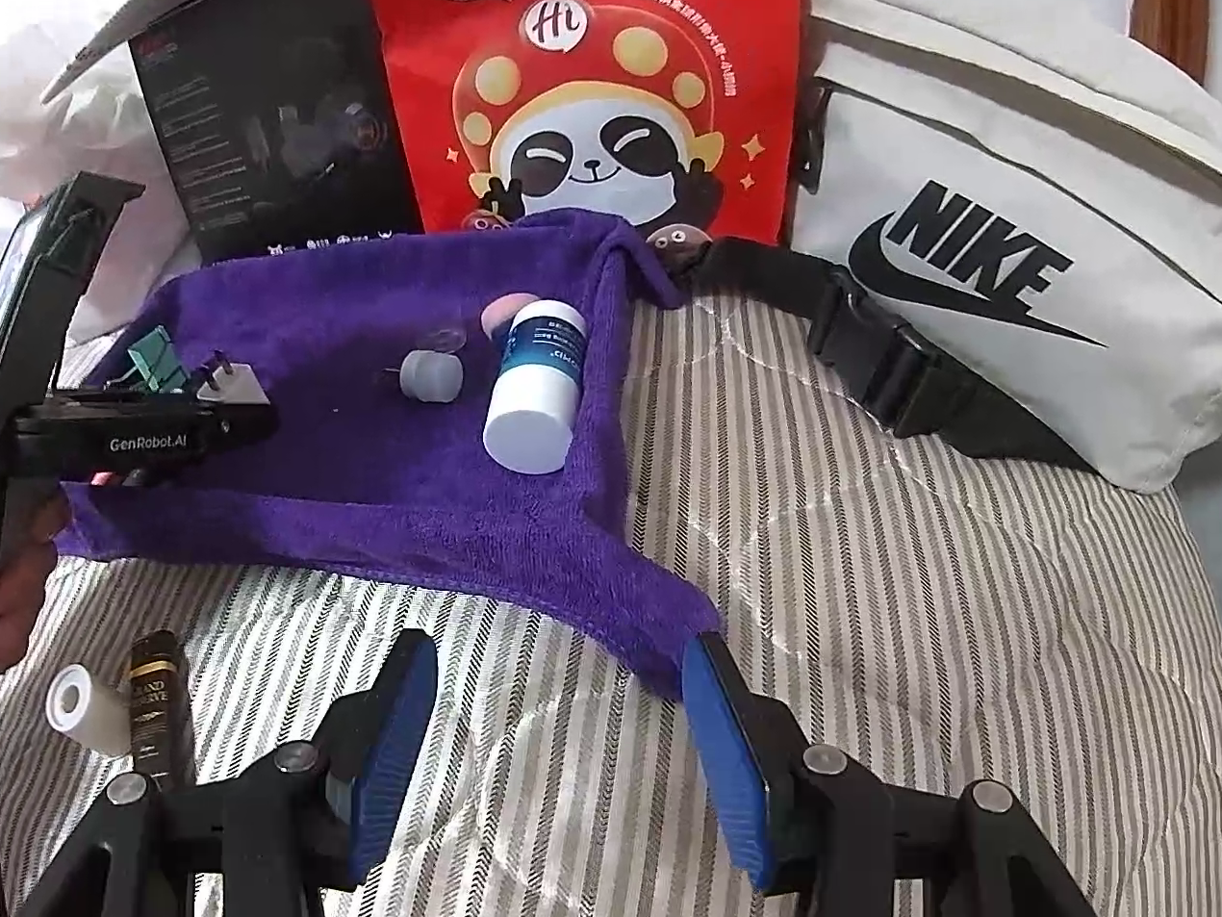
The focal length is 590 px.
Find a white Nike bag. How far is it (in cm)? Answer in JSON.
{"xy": [999, 189], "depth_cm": 18.5}
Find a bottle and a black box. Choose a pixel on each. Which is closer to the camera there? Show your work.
Bottle: at (528, 427), depth ≈ 21.6 cm
Black box: at (261, 80), depth ≈ 28.1 cm
Compare the depths: 21.6 < 28.1
Closer to the camera: bottle
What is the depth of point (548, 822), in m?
0.154
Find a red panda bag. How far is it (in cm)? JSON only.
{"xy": [587, 19], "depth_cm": 23.3}
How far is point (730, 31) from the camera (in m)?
0.224
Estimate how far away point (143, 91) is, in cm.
27.7
